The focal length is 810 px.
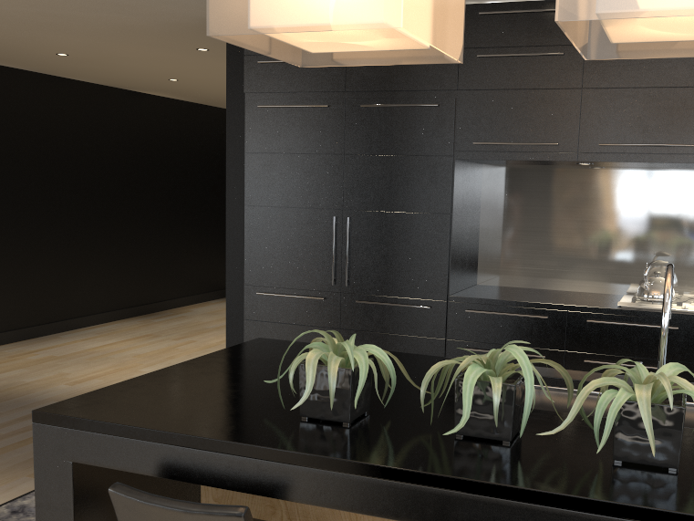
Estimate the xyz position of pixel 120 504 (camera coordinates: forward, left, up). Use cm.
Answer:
(188, 53, -57)

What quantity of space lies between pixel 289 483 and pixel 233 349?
1159 mm

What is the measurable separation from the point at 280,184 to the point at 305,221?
293mm

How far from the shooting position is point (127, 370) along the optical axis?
719cm

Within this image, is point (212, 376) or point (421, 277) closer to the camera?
point (212, 376)

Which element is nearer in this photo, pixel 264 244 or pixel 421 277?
pixel 421 277

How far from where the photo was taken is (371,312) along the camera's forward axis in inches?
200

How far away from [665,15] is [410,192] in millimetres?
3214

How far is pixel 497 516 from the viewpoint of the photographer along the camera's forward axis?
64.0 inches

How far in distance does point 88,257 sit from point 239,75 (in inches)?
186

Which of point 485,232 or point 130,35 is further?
point 130,35

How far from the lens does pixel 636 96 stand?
4.36m

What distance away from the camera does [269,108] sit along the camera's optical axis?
525 cm

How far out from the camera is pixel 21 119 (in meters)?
8.35

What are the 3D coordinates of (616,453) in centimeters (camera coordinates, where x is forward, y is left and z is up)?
(175, -60, -43)

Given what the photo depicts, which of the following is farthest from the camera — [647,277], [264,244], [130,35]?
[130,35]

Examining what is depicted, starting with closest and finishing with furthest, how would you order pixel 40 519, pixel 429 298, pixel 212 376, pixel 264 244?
pixel 40 519, pixel 212 376, pixel 429 298, pixel 264 244

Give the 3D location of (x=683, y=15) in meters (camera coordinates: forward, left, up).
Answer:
(1.70, -0.71, 0.52)

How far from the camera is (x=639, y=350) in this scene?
4.44 meters

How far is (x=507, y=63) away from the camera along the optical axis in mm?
4630

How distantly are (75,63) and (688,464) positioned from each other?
7.27m

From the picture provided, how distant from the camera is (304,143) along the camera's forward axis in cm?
517

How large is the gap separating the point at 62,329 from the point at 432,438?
25.6ft
